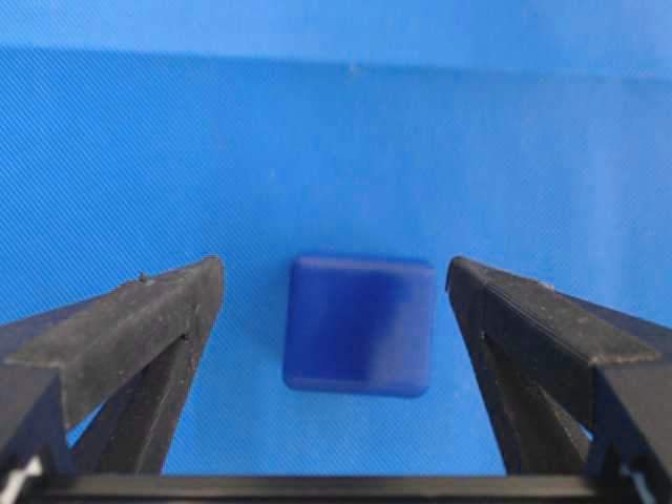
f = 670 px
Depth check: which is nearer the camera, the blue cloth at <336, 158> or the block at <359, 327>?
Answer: The block
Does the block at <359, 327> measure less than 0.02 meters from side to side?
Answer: No
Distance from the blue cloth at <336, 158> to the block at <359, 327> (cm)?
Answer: 6.6 centimeters
